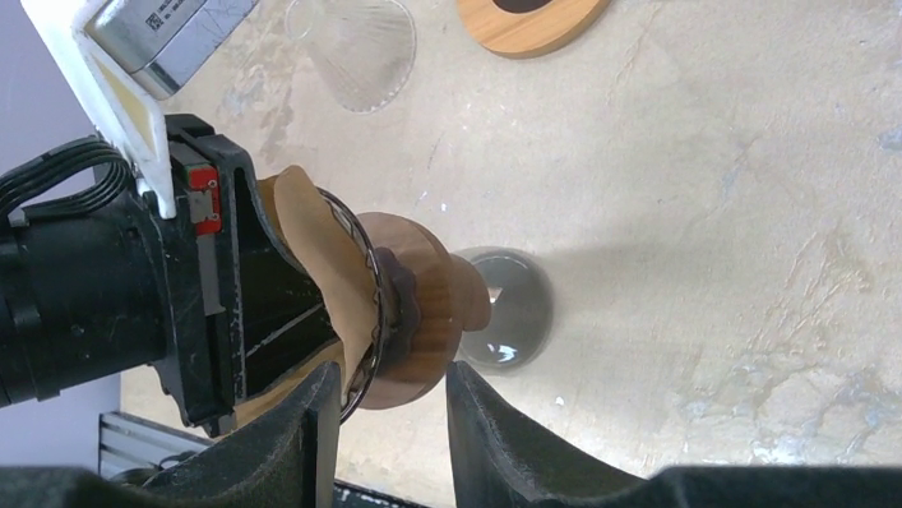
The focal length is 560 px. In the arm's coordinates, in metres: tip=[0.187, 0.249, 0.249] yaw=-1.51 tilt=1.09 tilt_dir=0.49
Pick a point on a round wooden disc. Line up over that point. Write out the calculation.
Round wooden disc: pixel (524, 35)
Where the gripper would land: (636, 353)
Error right in the picture ≈ -0.061 m
Error up in the picture ≈ 0.212 m
Picture right, in the arm's axes = (cos(yaw), sin(yaw)) = (cos(-1.51), sin(-1.51)) = (0.061, -0.998)
Picture up, in the arm's axes = (-sin(yaw), cos(yaw)) = (0.998, 0.061)
Move = error right * picture right + error up * picture up = -0.061 * (0.061, -0.998) + 0.212 * (0.998, 0.061) = (0.208, 0.074) m
Goal = tip + move = (0.187, 0.249) + (0.208, 0.074) = (0.395, 0.323) m
Length of the move = sqrt(0.208^2 + 0.074^2) = 0.221 m
Lined up before the move (within 0.02 m)? 0.221 >= 0.02, so no
